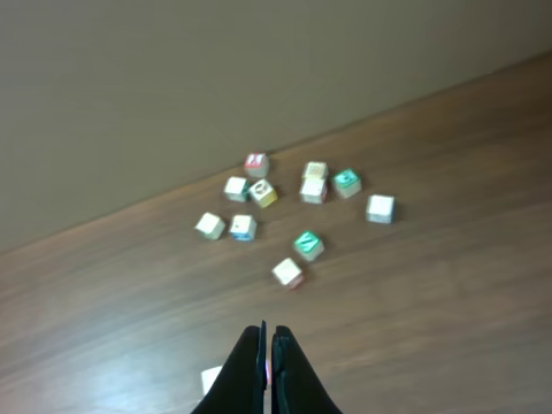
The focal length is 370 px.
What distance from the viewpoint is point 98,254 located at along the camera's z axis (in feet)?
2.250

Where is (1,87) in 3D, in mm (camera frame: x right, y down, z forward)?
(-358, -155, 474)

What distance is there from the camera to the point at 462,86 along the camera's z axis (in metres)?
0.658

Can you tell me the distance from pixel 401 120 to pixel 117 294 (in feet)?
1.894

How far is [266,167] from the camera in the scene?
661 mm

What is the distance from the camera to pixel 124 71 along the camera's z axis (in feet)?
1.638

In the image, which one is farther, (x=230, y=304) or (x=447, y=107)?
(x=447, y=107)

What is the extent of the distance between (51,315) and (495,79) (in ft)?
2.881

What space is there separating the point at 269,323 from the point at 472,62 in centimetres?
54.1

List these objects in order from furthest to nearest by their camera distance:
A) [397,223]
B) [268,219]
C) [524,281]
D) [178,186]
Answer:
1. [178,186]
2. [268,219]
3. [397,223]
4. [524,281]

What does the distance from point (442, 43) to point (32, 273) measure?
834mm

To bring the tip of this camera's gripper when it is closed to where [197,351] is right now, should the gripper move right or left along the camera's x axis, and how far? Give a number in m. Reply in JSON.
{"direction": "left", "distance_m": 0.113}

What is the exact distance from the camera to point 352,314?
0.514m

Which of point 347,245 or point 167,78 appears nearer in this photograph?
point 167,78

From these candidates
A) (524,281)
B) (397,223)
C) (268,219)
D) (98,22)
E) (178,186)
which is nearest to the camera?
(98,22)

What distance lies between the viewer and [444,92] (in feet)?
2.174

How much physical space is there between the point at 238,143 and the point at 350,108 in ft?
0.673

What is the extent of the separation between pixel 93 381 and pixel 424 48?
726 mm

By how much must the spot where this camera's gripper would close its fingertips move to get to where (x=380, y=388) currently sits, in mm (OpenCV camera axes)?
(131, 189, 367)

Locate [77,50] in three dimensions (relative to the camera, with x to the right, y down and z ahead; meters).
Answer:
(-0.249, -0.197, 0.459)

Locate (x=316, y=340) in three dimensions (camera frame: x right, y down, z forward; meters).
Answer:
(0.056, 0.182, 0.509)

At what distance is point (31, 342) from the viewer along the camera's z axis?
0.626 metres

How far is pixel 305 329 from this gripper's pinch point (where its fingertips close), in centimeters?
44.9

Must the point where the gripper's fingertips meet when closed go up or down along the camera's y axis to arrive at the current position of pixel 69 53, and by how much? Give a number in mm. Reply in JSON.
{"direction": "up", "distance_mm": 228}

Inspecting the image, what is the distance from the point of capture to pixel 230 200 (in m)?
0.666

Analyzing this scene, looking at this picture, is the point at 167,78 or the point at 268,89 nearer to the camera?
the point at 167,78

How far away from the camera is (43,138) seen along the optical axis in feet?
1.818
